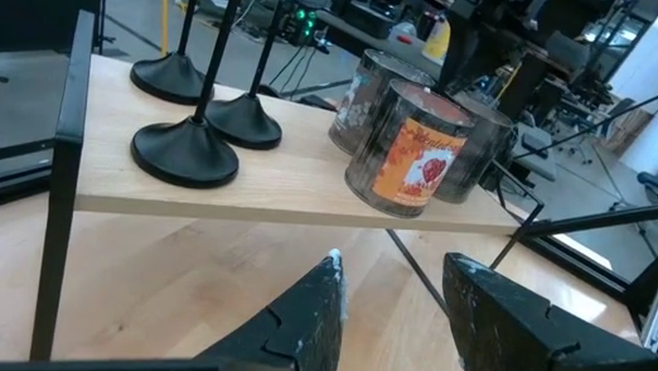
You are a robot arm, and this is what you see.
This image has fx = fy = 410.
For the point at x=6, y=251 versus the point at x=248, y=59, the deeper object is the point at x=248, y=59.
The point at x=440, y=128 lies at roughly 11.8 inches from the camera.
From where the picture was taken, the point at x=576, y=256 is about 30.3 inches away.
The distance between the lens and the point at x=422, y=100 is 12.6 inches.
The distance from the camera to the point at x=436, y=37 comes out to 46.4 inches.
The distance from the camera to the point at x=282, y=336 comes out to 2.5 inches.
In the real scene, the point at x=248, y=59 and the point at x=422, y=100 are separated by 137.5 inches, point to point.
